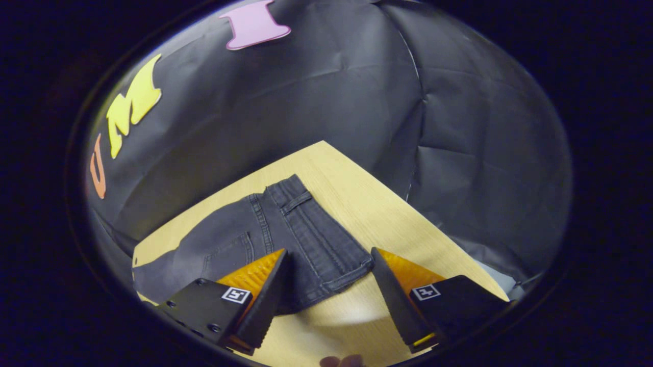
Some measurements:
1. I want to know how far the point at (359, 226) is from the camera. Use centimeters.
around 19.2 centimeters
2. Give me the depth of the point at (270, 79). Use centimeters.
around 27.1 centimeters
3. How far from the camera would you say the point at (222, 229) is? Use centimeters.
around 21.6 centimeters
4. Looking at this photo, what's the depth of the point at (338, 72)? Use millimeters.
around 309 millimeters
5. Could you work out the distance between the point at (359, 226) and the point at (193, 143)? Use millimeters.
around 402 millimeters
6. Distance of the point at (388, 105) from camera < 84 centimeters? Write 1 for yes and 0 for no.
1
